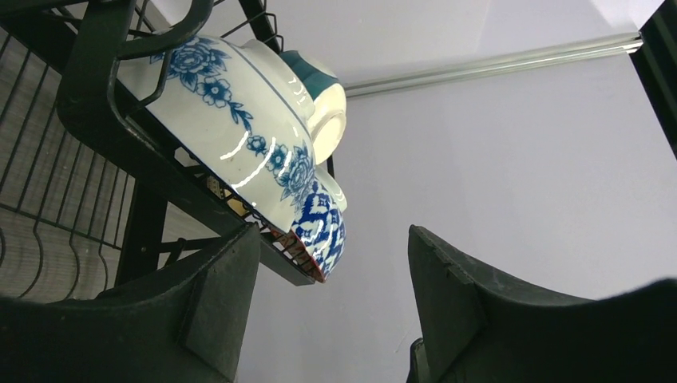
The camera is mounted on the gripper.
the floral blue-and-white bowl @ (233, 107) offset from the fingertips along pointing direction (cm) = 2.6
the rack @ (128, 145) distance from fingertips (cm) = 8.3
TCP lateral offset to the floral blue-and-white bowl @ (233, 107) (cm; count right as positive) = -3.7
